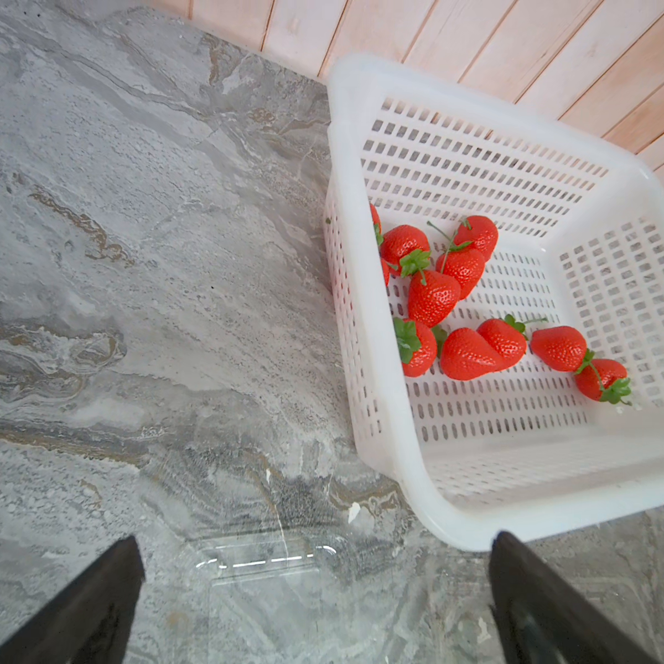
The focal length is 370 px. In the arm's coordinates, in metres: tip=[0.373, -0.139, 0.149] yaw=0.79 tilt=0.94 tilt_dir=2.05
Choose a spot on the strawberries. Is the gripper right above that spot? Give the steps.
Strawberries: pixel (433, 297)
Going straight down, the gripper lands at: (223, 530)
Gap right in the image ~ 0.138 m
Gap up in the image ~ 0.148 m
Image right, in the arm's axes = (cos(yaw), sin(yaw)) = (cos(0.79), sin(0.79)) = (0.704, 0.710)
Image up, in the arm's axes = (-sin(yaw), cos(yaw)) = (-0.710, 0.704)
Move = gap right * image right + gap up * image up = 0.138 * (0.704, 0.710) + 0.148 * (-0.710, 0.704) = (-0.008, 0.202) m
New position = tip + move = (0.373, -0.139) + (-0.008, 0.202) = (0.365, 0.063) m
Distance to move = sqrt((-0.008)**2 + 0.202**2) = 0.202 m
Lined up (within 0.02 m)? 0.202 >= 0.02, so no
